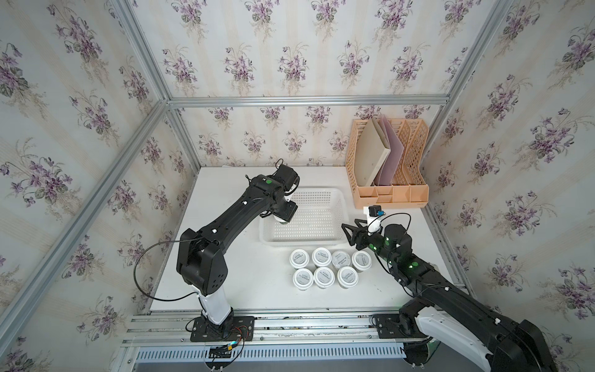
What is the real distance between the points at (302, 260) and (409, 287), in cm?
36.3
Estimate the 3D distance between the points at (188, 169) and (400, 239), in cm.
106.2
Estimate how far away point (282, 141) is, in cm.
116.7
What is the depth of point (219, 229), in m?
0.483
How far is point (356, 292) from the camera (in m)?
0.825
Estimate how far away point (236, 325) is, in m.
0.744
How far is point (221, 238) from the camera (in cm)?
47.0
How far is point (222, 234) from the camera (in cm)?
47.7
